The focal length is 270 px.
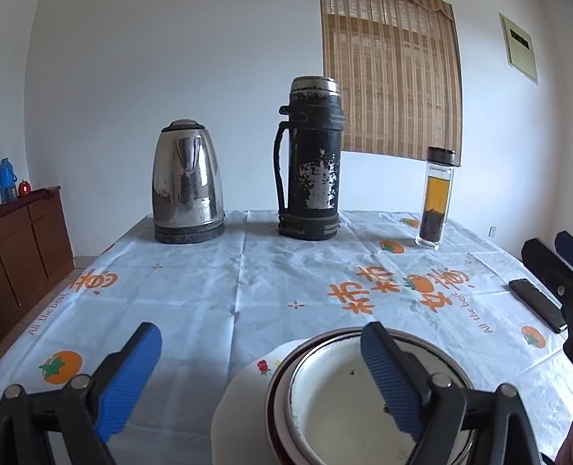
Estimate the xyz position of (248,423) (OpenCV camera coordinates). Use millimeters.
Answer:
(-21, 121, 139)

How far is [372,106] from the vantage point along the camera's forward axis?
1.73m

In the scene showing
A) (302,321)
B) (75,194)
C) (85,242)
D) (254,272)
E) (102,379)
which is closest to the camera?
(102,379)

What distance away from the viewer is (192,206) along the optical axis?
52.0 centimetres

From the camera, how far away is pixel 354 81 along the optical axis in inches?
65.71

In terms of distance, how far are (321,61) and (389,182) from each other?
3.274ft

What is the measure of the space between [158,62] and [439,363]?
2093mm

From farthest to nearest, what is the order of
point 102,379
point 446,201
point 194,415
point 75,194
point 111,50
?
point 75,194
point 111,50
point 446,201
point 194,415
point 102,379

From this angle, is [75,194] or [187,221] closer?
[187,221]

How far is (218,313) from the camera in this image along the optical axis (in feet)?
1.03

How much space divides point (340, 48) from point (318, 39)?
178 millimetres

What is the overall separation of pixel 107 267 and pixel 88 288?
0.07 meters

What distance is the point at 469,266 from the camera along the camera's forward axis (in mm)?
464

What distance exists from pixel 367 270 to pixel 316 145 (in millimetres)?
250

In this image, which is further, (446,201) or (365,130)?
(365,130)

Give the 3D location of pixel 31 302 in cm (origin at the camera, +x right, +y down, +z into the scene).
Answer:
(-189.8, 49.4, 129.0)

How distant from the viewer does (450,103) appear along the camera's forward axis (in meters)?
1.71

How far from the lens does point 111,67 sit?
4.672 ft

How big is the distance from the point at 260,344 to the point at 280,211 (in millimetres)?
351

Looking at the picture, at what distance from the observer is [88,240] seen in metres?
1.88

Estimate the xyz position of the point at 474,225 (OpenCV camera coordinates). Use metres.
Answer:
(1.738, -0.097, 2.044)

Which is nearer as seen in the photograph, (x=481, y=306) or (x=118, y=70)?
(x=481, y=306)

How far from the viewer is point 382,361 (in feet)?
0.28
